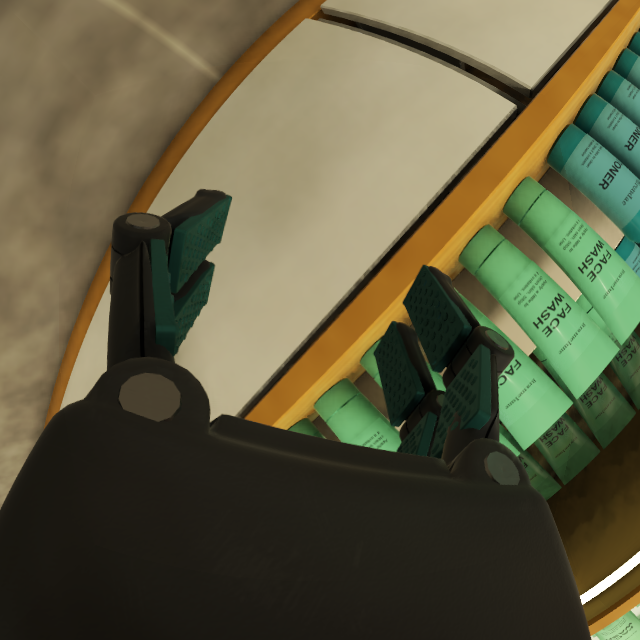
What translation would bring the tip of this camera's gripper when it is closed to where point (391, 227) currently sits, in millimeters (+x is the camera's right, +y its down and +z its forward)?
(57, -60, 110)

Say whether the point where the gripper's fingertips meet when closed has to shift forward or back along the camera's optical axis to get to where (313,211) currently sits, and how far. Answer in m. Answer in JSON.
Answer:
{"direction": "forward", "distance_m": 0.138}

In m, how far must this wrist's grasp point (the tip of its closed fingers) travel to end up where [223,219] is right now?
0.04

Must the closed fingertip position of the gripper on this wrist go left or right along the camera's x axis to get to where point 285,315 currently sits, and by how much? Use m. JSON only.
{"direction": "left", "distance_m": 0.025}

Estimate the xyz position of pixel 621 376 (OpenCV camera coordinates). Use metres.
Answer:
(0.355, 0.067, 0.275)

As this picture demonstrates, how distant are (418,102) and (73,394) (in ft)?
2.08

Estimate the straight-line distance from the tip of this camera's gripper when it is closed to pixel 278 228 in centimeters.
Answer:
17.1

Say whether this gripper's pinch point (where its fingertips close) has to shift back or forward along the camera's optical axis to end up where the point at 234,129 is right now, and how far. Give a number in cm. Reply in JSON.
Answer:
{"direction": "forward", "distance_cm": 18.4}

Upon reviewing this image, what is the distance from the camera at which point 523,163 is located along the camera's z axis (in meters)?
0.20

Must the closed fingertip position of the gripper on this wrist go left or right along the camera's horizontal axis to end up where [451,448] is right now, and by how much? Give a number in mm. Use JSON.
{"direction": "right", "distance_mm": 31}

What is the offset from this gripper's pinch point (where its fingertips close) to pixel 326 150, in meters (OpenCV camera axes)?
(0.009, -0.138, 0.136)

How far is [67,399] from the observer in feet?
1.53

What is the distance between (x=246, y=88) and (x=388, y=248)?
0.26 metres

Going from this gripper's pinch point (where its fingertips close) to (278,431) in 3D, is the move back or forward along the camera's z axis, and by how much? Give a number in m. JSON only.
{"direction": "back", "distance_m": 0.084}

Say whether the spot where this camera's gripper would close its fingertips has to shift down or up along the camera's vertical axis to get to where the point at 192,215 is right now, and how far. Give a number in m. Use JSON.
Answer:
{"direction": "up", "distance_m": 0.021}

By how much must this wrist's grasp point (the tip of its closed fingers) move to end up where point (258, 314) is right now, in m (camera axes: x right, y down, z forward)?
(-0.050, 0.005, 0.157)

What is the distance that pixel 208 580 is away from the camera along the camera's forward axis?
0.070 feet

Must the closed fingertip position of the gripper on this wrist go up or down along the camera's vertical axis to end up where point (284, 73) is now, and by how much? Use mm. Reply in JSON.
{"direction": "up", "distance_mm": 256}

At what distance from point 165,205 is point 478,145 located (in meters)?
0.34

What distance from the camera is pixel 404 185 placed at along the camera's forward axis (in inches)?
9.26
